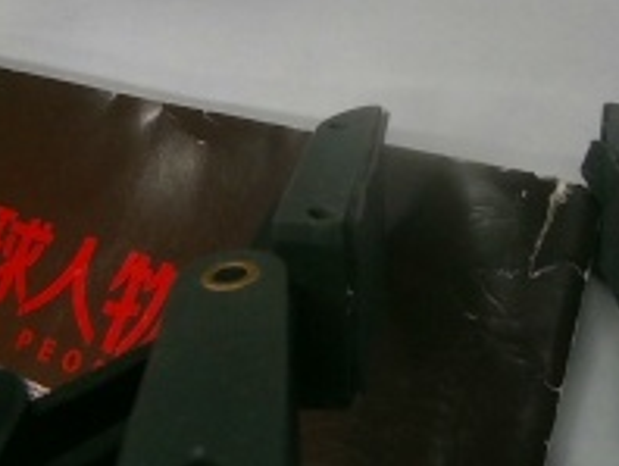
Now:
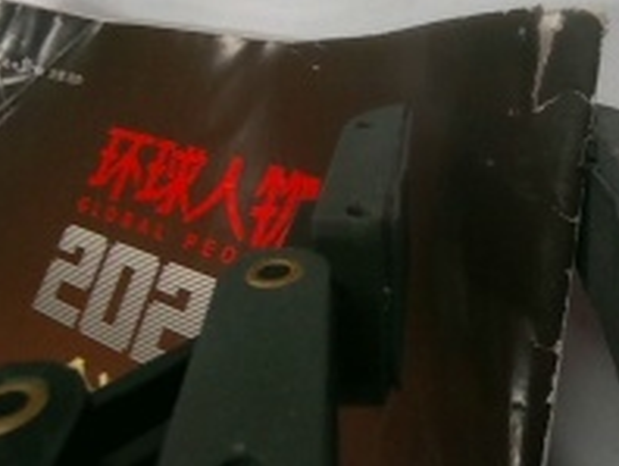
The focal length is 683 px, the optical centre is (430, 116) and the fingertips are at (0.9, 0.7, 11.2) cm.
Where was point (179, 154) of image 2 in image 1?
[20, 228]
